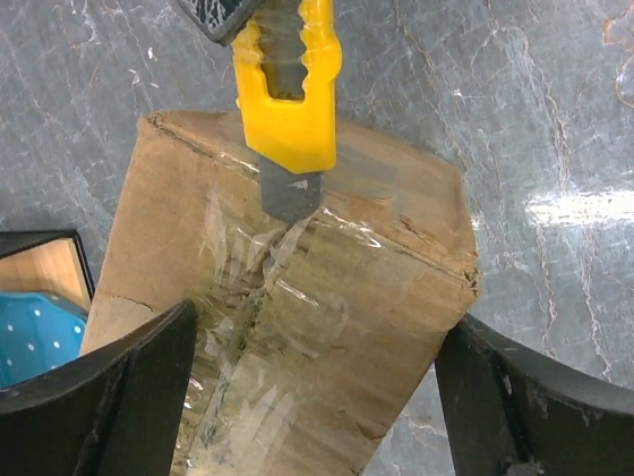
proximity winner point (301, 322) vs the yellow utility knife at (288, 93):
the yellow utility knife at (288, 93)
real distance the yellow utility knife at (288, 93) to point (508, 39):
23.4 centimetres
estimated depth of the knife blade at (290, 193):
11.1 centimetres
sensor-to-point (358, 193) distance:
11.9 centimetres
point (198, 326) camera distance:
13.6 centimetres
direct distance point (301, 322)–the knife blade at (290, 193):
3.7 centimetres
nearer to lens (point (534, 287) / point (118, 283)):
point (118, 283)
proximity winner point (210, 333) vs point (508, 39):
point (210, 333)
